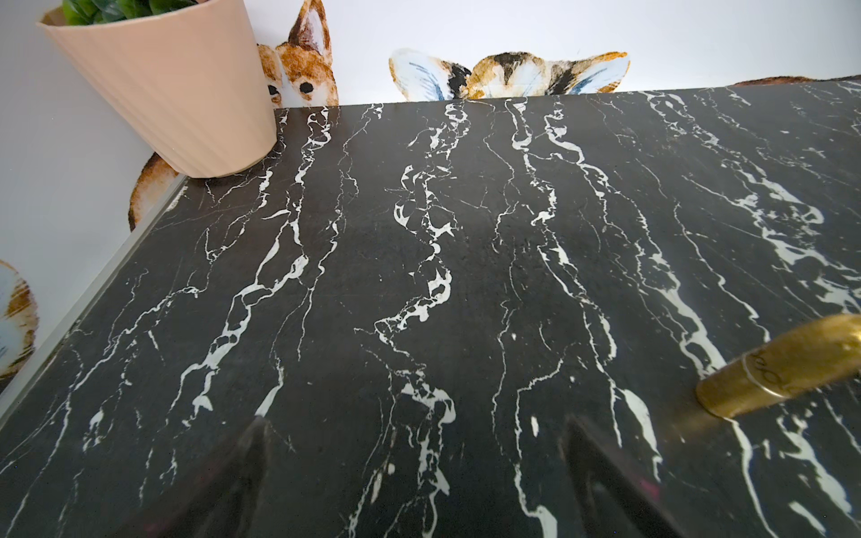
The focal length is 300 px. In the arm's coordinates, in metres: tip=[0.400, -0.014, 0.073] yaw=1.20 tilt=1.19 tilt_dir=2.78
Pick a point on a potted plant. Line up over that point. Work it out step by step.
Potted plant: pixel (168, 58)
Spot straight below the gripper: (425, 469)
Gap right in the picture ~ -0.174 m
Gap up in the picture ~ 0.217 m
Picture right, in the arm's axes = (cos(yaw), sin(yaw)) = (cos(1.20), sin(1.20)) = (0.362, 0.932)
Picture up, in the arm's axes = (-sin(yaw), cos(yaw)) = (-0.932, 0.362)
Move = gap right * picture right + gap up * picture up = -0.174 * (0.362, 0.932) + 0.217 * (-0.932, 0.362) = (-0.265, -0.084) m
Target = tip + move = (0.400, -0.014) + (-0.265, -0.084) = (0.135, -0.098) m
Distance to move = sqrt((-0.265)**2 + (-0.084)**2) = 0.278 m
Lined up already (within 0.02 m)? 0.278 >= 0.02, so no
